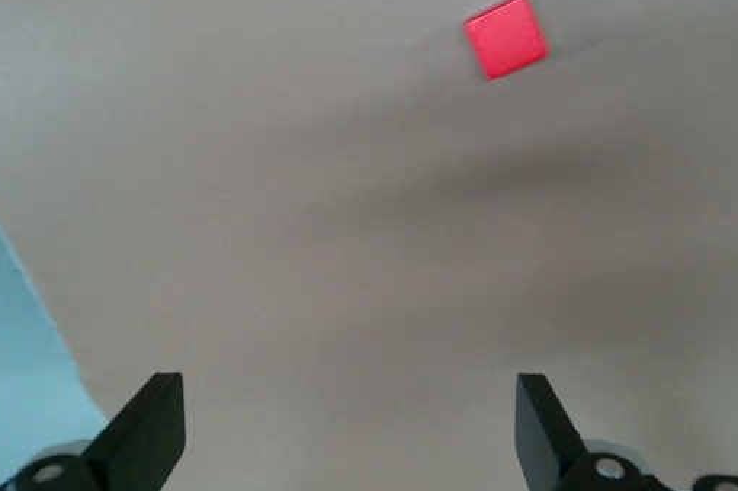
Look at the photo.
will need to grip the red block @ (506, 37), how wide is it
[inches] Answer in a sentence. The red block @ (506, 37) is roughly 2.0 inches across.
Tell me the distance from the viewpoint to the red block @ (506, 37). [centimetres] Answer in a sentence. The red block @ (506, 37) sits 41.6 centimetres from the camera.
